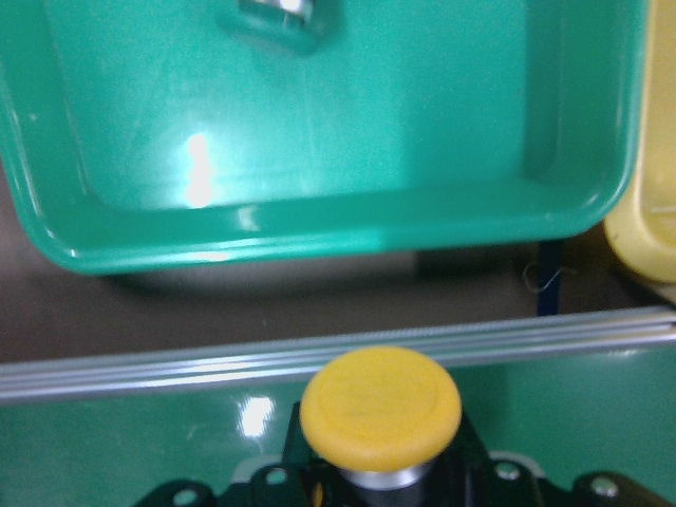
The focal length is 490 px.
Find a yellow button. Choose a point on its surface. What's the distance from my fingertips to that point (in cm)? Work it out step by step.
Where the fingertips would meet: pixel (376, 430), depth ≈ 16.0 cm
Yellow button: pixel (381, 411), depth ≈ 11.8 cm
Forward = object depth - fingertip depth = 11.8 - 16.0 = -4.2 cm
Right of the fingertips ≈ -0.2 cm
Down from the fingertips ≈ -2.0 cm
Total distance = √(forward² + right² + down²) = √((-4.2)² + (-0.2)² + (-2.0)²) = 4.7 cm
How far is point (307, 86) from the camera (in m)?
0.25
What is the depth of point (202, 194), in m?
0.27
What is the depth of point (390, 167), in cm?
25.8
